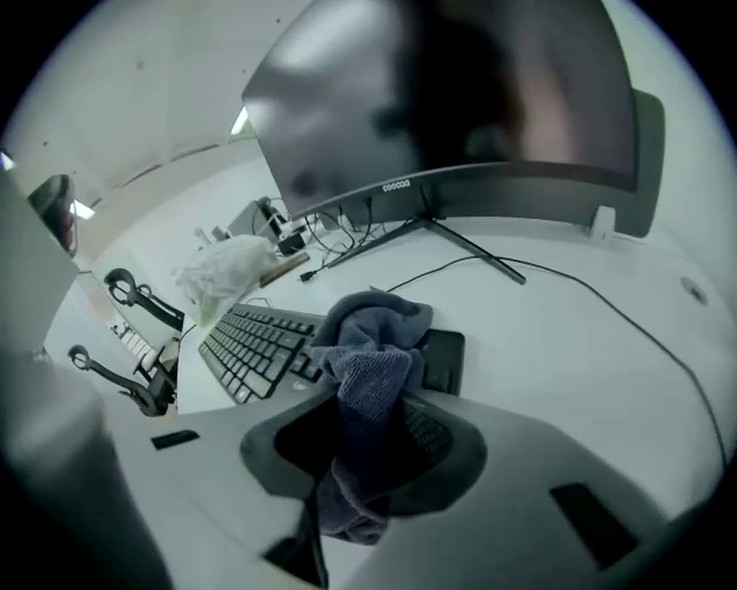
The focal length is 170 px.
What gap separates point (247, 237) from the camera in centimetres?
39.3

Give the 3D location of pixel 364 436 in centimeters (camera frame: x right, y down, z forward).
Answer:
(-0.3, 7.5, 8.1)

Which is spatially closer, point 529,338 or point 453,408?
point 453,408

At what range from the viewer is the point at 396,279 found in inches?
9.80

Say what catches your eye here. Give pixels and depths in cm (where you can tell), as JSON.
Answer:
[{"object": "cloth", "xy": [370, 370], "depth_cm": 8.7}, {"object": "monitor", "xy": [450, 104]}]

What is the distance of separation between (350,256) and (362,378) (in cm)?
28.3

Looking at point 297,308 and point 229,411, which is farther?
point 297,308

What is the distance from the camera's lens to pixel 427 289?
21.2 cm

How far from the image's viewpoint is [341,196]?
285mm

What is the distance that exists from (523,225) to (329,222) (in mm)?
444

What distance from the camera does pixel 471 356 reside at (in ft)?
0.45

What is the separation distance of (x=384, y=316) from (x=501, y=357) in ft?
0.36

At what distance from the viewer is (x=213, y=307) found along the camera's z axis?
0.38m

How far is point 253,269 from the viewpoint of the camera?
0.42 m

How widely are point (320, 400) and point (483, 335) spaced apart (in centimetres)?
14.8

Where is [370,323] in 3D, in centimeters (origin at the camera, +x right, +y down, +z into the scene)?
(0.0, 1.7, 12.0)

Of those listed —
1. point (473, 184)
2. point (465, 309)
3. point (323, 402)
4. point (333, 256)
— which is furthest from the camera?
point (333, 256)

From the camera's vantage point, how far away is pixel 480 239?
9.61 inches
